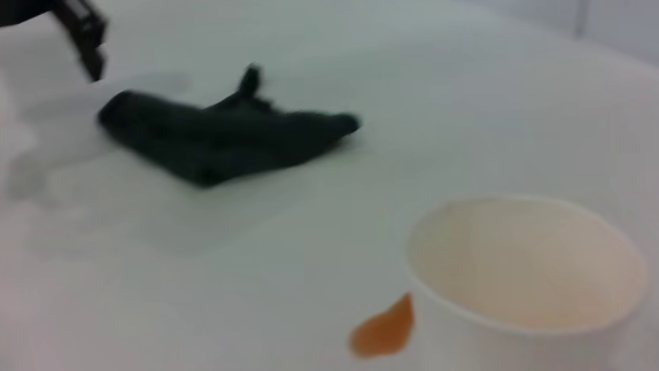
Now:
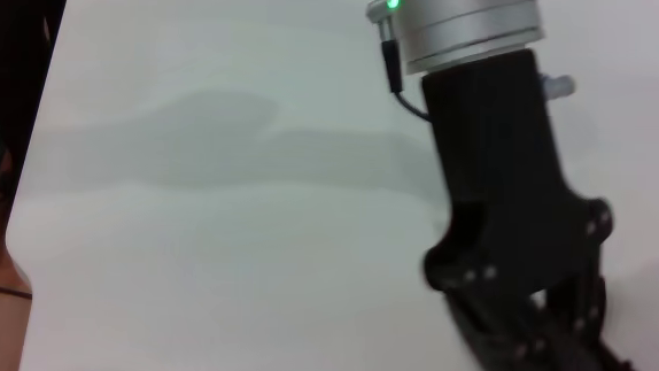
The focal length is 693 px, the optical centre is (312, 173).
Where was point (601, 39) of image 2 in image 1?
[364, 1]
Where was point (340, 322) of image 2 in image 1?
[180, 227]
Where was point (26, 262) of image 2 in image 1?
out of view
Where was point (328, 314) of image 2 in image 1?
[167, 224]
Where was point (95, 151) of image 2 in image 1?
out of view
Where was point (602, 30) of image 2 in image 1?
out of view
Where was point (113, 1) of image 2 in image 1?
out of view
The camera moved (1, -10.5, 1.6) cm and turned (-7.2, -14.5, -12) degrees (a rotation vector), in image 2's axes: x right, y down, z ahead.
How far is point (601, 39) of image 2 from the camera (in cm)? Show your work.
Same point in image 1: (364, 1)
Lens distortion: small
Corrected for the turn = (364, 1) rotated by (7.2, 14.5, 12) degrees = (602, -73)
Shift in y = -73 - 39 = -112 px
Pixels from centre = -73 - 173 = -246 px
Depth = (focal length * move down - pixels from centre * move ahead) / shift = (693 * (-10.5) - (-246) * 1.6) / (-112) = (-7276.5 - (-393.6)) / (-112) = -6882.9 / (-112) = 61.5 cm
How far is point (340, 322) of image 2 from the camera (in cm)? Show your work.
Same point in image 1: (180, 227)
Lens distortion: small
Corrected for the turn = (180, 227) rotated by (7.2, 14.5, 12) degrees = (357, 130)
Shift in y = 130 - 322 = -192 px
Pixels from centre = 130 - 173 = -43 px
Depth = (focal length * move down - pixels from centre * move ahead) / shift = (693 * (-10.5) - (-43) * 1.6) / (-192) = (-7276.5 - (-68.8)) / (-192) = -7207.7 / (-192) = 37.5 cm
